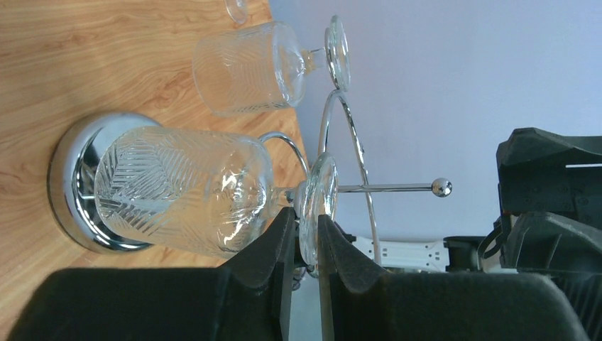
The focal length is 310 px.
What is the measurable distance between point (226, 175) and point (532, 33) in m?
0.729

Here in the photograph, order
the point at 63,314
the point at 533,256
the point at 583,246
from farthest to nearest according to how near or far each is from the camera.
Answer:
1. the point at 533,256
2. the point at 583,246
3. the point at 63,314

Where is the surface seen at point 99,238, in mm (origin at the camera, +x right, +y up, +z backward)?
(-187, -58, -274)

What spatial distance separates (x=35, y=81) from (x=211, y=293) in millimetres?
312

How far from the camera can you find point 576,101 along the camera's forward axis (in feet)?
2.148

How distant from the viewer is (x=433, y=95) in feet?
2.417

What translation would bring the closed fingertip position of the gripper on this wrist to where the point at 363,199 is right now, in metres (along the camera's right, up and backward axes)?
(0.176, -0.063, -0.801)

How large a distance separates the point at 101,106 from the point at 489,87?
74.4cm

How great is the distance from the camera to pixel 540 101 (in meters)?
0.675

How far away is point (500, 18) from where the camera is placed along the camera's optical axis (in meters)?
0.622

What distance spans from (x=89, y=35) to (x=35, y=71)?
67 mm

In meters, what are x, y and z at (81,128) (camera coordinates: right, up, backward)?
(-0.200, 0.040, -0.269)

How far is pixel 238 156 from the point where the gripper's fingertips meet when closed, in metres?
0.065

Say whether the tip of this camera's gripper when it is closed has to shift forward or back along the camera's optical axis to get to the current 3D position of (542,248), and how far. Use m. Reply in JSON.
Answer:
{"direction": "forward", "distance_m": 0.075}

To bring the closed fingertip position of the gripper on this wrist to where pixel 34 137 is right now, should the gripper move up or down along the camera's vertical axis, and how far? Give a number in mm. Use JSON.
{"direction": "up", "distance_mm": 48}

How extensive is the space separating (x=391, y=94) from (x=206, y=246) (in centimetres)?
67.7

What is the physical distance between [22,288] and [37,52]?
187mm

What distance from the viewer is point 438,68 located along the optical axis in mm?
703

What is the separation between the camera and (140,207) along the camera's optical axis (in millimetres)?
205

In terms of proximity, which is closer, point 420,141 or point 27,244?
point 27,244

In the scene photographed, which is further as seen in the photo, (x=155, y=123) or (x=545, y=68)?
(x=545, y=68)

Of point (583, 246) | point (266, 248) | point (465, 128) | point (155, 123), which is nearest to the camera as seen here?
point (266, 248)

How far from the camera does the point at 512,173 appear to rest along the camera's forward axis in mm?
272

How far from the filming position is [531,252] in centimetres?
22.9

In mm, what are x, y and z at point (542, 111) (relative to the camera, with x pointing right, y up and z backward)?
(534, 140, -684)

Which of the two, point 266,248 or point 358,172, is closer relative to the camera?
point 266,248

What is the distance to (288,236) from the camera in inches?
4.11
